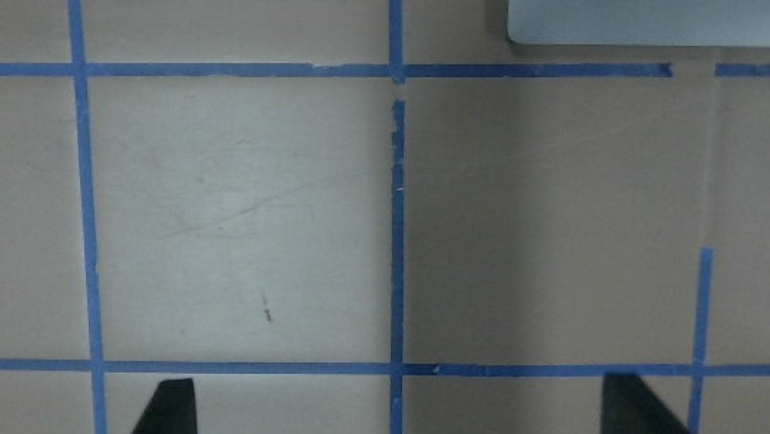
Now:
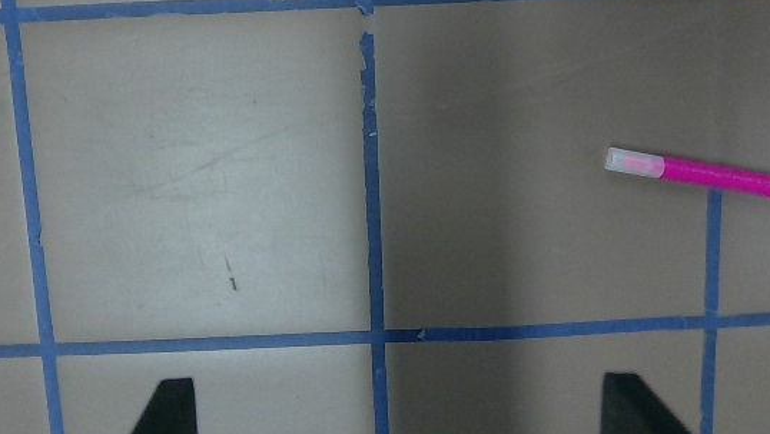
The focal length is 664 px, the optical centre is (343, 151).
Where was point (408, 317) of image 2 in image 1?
[425, 352]
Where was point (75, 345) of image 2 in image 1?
[121, 363]
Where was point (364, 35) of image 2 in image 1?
[396, 101]
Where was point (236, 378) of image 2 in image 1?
[266, 401]
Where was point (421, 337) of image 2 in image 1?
[436, 371]
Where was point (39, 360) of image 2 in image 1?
[88, 374]
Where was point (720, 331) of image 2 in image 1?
[706, 379]
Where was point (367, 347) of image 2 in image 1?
[386, 378]
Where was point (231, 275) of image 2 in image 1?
[266, 308]
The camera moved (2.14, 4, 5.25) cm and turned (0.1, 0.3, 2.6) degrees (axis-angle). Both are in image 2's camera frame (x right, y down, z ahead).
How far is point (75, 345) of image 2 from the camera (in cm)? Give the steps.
In image 1: (121, 363)
Lens distortion: small
Without the rotation = (121, 363) rotated by (-0.1, -0.3, -2.6) degrees = (127, 375)
Shift in x = 127 − 75 = 52 px
Pixels from centre = 127 − 343 = -216 px
Depth = (focal length × move right − pixels from centre × move ahead) ÷ shift = (664 × 2.14 − (-216) × 5.25) ÷ 52 = (1420.96 − (-1134)) ÷ 52 = 2554.96 ÷ 52 = 49.1 cm
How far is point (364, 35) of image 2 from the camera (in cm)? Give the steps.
In image 1: (396, 101)
Lens distortion: small
Without the rotation = (396, 101) rotated by (-0.1, -0.3, -2.6) degrees = (390, 100)
Shift in y = 100 − 35 = 65 px
Pixels from centre = 100 − 151 = -51 px
Depth = (focal length × move down − pixels from centre × move ahead) ÷ shift = (664 × 4 − (-51) × 5.25) ÷ 65 = (2656 − (-267.75)) ÷ 65 = 2923.75 ÷ 65 = 45.0 cm
